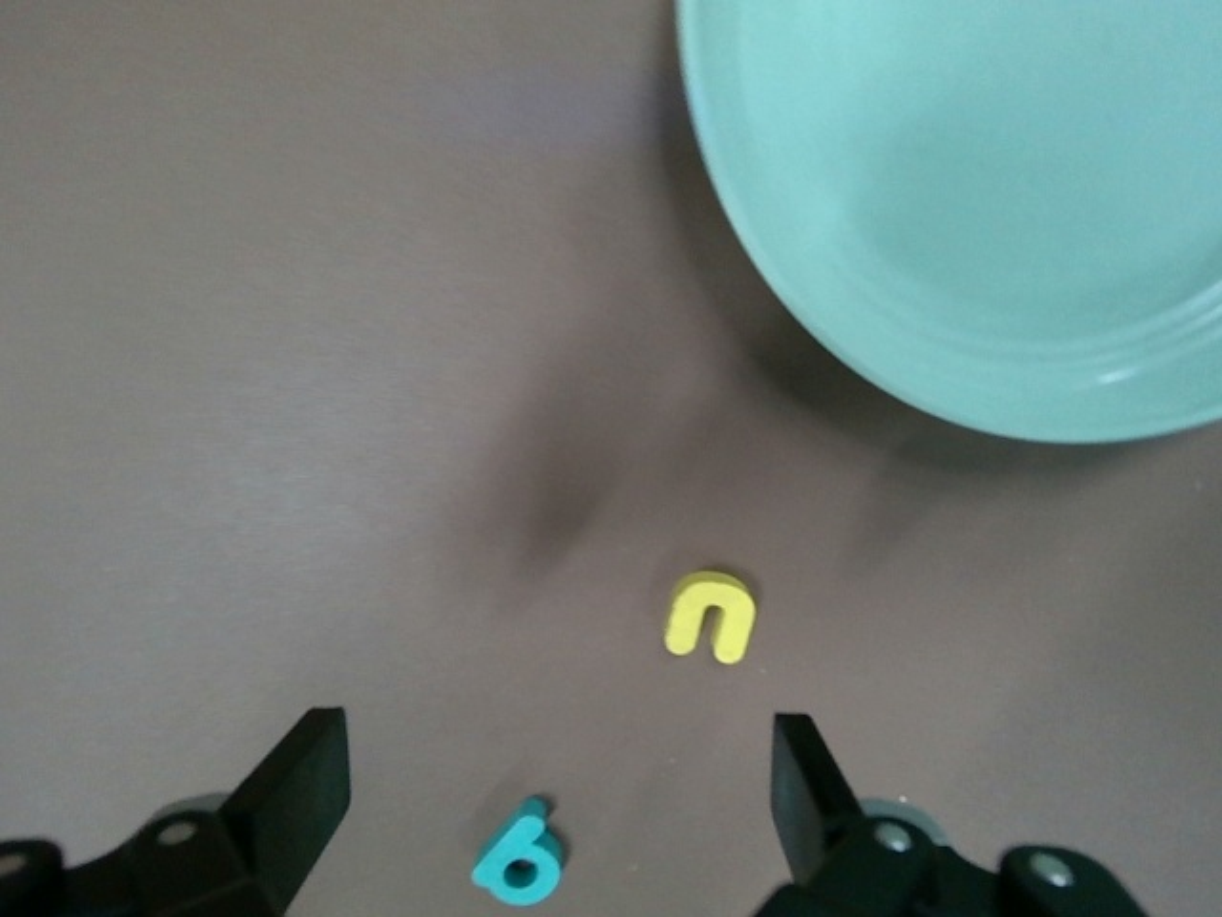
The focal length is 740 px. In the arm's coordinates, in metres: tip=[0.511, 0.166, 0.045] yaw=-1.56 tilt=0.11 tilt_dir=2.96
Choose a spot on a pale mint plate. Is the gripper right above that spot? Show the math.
Pale mint plate: at (974, 186)
Where the gripper would land: (580, 624)
Gap right in the picture ≈ 0.102 m
Gap up in the picture ≈ 0.120 m
Picture right, in the arm's axes = (cos(yaw), sin(yaw)) = (cos(-1.56), sin(-1.56)) = (0.011, -1.000)
Picture up, in the arm's axes = (-sin(yaw), cos(yaw)) = (1.000, 0.011)
Move = gap right × picture right + gap up × picture up = 0.102 × (0.011, -1.000) + 0.120 × (1.000, 0.011) = (0.121, -0.101) m
Target = tip + move = (0.511, 0.166) + (0.121, -0.101) = (0.632, 0.065) m
Length of the move = √(0.121² + (-0.101)²) = 0.158 m
Lined up (within 0.02 m)? 0.158 ≥ 0.02, so no
